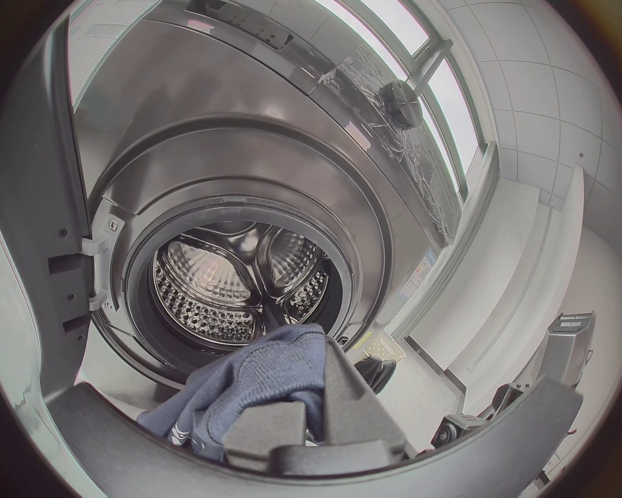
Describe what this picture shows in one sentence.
A wide-angle view shows a gripper with a piece of blue fabric in front of an open front-loading washing machine, with a window and white wall to the right.
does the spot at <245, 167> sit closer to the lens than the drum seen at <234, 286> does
Yes.
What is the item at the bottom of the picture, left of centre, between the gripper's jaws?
A blue piece of fabric
